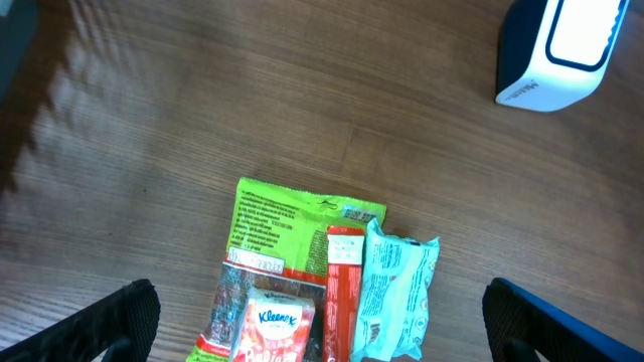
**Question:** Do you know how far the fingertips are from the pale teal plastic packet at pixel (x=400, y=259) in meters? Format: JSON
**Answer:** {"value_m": 0.209}

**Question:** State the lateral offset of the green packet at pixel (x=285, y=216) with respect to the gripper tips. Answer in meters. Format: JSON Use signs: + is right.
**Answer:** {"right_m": -0.032}

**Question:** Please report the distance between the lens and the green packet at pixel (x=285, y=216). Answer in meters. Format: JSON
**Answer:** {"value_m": 0.286}

